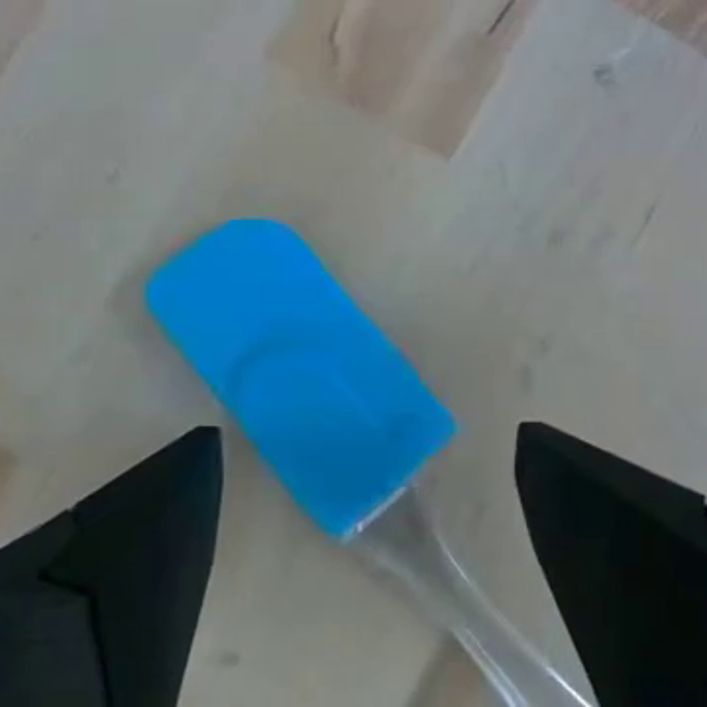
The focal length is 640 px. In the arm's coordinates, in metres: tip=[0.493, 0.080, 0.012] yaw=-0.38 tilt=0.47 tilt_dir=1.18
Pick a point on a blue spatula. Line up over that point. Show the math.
Blue spatula: pixel (293, 401)
Going straight down, the gripper lands at: (377, 457)
Error right in the picture ≈ -0.015 m
Error up in the picture ≈ 0.010 m
Picture right, in the arm's axes = (cos(yaw), sin(yaw)) = (cos(-0.38), sin(-0.38)) = (0.929, -0.371)
Picture up, in the arm's axes = (-sin(yaw), cos(yaw)) = (0.371, 0.929)
Move = error right × picture right + error up × picture up = -0.015 × (0.929, -0.371) + 0.010 × (0.371, 0.929) = (-0.010, 0.015) m
Target = tip + move = (0.493, 0.080) + (-0.010, 0.015) = (0.483, 0.095) m
Distance to move = √((-0.010)² + 0.015²) = 0.018 m
Lined up before the move (within 0.02 m)? 0.018 < 0.02, so yes
